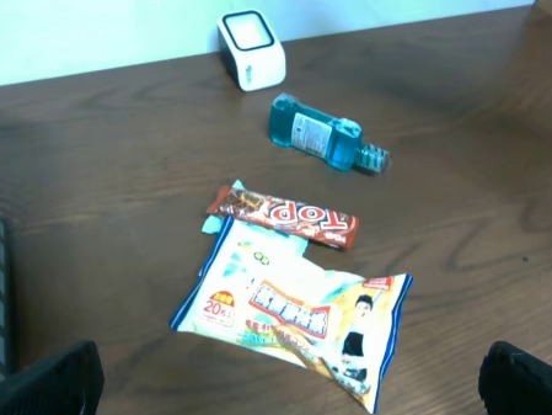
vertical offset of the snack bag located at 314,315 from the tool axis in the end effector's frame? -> down by 18.8 cm
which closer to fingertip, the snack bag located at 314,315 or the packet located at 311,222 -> the snack bag
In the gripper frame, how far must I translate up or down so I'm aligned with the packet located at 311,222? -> down by 13.7 cm
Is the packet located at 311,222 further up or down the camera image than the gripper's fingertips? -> up
